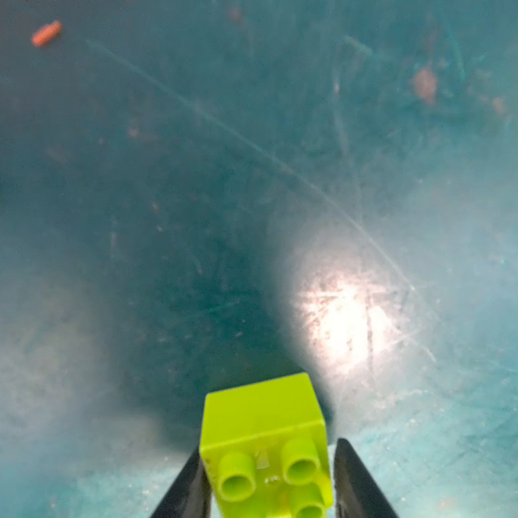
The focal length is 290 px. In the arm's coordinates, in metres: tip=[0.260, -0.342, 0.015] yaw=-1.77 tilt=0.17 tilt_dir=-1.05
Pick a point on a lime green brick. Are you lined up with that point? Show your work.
Lime green brick: at (262, 430)
Spot straight below the gripper: (274, 436)
Gap right in the image ≈ -0.005 m
Gap up in the image ≈ 0.020 m
Image right, in the arm's axes = (cos(yaw), sin(yaw)) = (cos(-1.77), sin(-1.77)) = (-0.198, -0.980)
Image up, in the arm's axes = (-sin(yaw), cos(yaw)) = (0.980, -0.198)
Move = gap right × image right + gap up × image up = -0.005 × (-0.198, -0.980) + 0.020 × (0.980, -0.198) = (0.021, 0.001) m
Goal = tip + move = (0.260, -0.342) + (0.021, 0.001) = (0.281, -0.341) m
Distance to move = √(0.021² + 0.001²) = 0.021 m
Lined up (within 0.02 m)? 0.021 ≥ 0.02, so no
